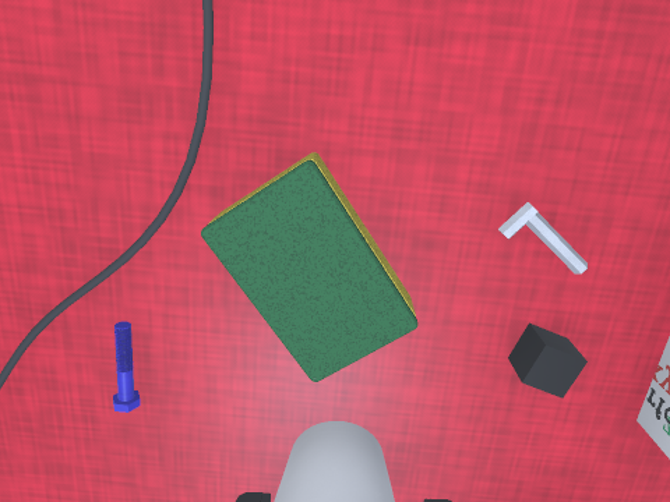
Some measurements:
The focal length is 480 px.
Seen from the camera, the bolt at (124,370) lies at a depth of 0.244m.
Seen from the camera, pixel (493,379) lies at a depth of 0.249m.
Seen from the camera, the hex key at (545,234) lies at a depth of 0.216m.
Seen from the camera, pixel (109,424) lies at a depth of 0.267m.
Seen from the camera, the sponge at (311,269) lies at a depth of 0.201m.
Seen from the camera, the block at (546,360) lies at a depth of 0.220m.
